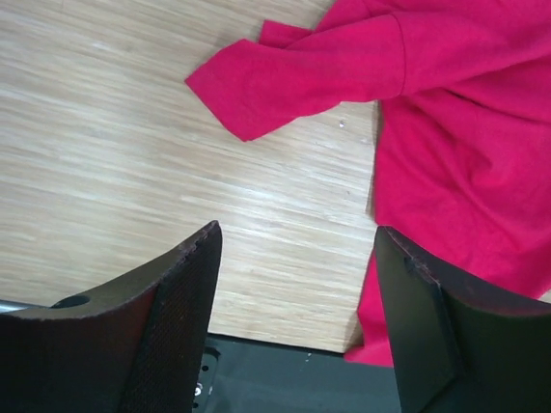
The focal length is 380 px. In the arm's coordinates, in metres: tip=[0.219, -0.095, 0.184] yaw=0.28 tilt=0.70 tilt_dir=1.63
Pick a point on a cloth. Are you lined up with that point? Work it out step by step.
Cloth: at (485, 50)
Where the gripper would land if lowered straight down: (265, 166)
Error right in the image: about 0.176 m
Error up in the image: about 0.094 m
Image right, in the arm's axes = (cos(yaw), sin(yaw)) = (cos(0.28), sin(0.28)) = (0.961, 0.276)
Image up, in the arm's axes = (-sin(yaw), cos(yaw)) = (-0.276, 0.961)
Move = error right * image right + error up * image up = 0.176 * (0.961, 0.276) + 0.094 * (-0.276, 0.961) = (0.143, 0.139) m
Target = tip + move = (0.219, -0.095) + (0.143, 0.139) = (0.362, 0.044) m
Distance to move = sqrt(0.143^2 + 0.139^2) = 0.199 m
Lined up (within 0.02 m)? 0.199 >= 0.02, so no
